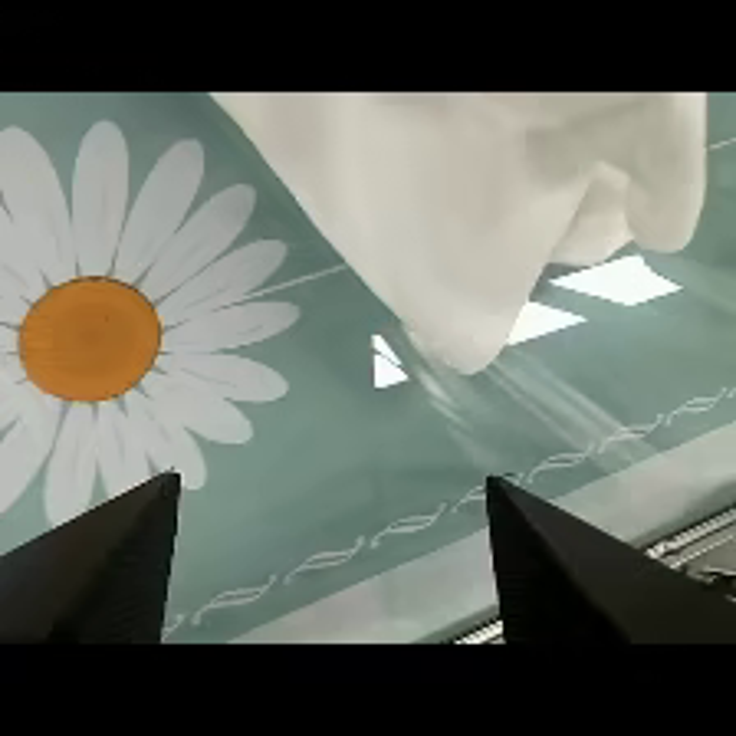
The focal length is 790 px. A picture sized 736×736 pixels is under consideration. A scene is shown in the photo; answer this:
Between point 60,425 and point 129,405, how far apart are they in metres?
0.020

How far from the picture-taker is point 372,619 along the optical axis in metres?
0.320

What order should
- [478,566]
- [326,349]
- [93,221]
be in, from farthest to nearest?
1. [478,566]
2. [326,349]
3. [93,221]

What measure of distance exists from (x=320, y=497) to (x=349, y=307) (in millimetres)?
72

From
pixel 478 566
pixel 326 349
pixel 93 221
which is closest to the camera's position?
pixel 93 221

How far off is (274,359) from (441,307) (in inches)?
2.39

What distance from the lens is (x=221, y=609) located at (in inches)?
11.23

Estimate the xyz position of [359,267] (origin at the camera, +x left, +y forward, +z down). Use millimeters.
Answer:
(-5, 248, -36)

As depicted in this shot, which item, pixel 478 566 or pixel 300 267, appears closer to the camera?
pixel 300 267

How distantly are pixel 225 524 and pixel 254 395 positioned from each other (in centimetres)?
4.9

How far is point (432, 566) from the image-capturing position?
0.321 meters

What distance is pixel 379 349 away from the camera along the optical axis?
0.264 m

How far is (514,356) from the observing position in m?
0.290

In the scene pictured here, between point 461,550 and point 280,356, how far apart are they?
0.127 meters

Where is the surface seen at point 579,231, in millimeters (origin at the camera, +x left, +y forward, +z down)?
(-83, 277, -52)

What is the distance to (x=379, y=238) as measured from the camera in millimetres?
246

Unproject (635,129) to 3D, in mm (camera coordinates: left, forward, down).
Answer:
(-99, 267, -85)

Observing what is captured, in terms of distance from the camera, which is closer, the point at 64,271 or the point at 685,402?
the point at 64,271

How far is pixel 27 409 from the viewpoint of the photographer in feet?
0.735

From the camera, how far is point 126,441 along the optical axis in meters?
0.241

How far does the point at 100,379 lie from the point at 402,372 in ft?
0.330

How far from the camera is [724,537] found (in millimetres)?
389

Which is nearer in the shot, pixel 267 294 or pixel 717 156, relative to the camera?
pixel 267 294
